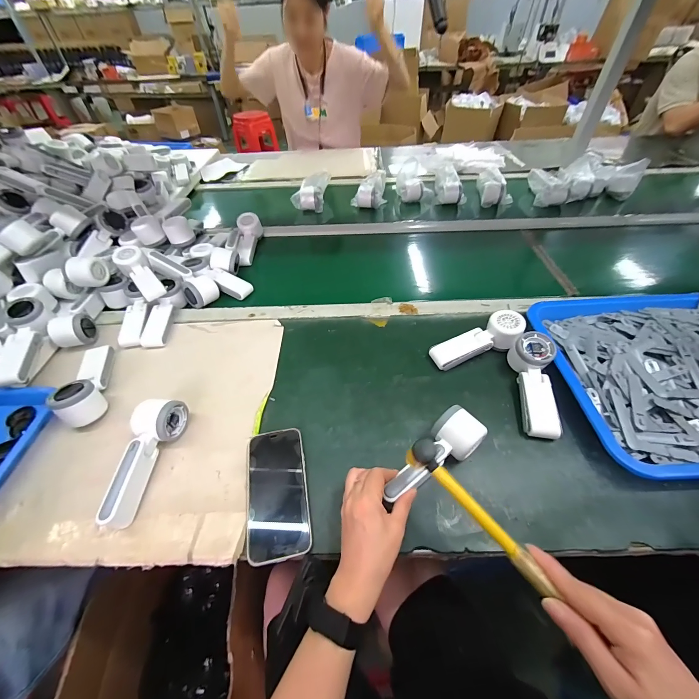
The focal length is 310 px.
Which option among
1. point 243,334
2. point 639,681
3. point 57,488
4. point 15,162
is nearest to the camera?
point 639,681

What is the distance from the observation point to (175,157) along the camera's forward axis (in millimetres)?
1108

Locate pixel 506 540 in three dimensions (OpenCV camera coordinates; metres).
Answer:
(0.146, 0.177, 0.285)

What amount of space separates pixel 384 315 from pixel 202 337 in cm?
36.7

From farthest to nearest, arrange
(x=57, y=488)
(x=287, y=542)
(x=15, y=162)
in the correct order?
1. (x=15, y=162)
2. (x=57, y=488)
3. (x=287, y=542)

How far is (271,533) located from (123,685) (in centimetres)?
66.1

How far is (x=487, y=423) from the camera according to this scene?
0.466 m

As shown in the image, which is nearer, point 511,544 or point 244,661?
point 511,544

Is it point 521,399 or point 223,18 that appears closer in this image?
point 521,399

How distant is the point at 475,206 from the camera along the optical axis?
1.017m

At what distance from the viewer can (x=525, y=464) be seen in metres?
0.428

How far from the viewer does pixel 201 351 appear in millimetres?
582

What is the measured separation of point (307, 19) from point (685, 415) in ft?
4.967

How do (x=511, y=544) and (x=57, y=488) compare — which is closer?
(x=511, y=544)

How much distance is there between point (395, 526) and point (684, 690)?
218 mm

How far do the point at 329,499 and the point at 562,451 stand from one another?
1.092 feet

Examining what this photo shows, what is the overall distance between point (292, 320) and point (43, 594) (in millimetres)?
610

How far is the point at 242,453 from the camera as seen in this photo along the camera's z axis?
450 mm

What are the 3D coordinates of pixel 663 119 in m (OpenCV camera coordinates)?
(1.414, -1.039, 1.386)

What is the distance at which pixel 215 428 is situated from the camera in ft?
1.565

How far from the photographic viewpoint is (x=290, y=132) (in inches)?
57.26

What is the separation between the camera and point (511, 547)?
283 millimetres

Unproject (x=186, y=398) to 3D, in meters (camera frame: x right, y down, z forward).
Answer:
(-0.267, 0.081, 0.504)
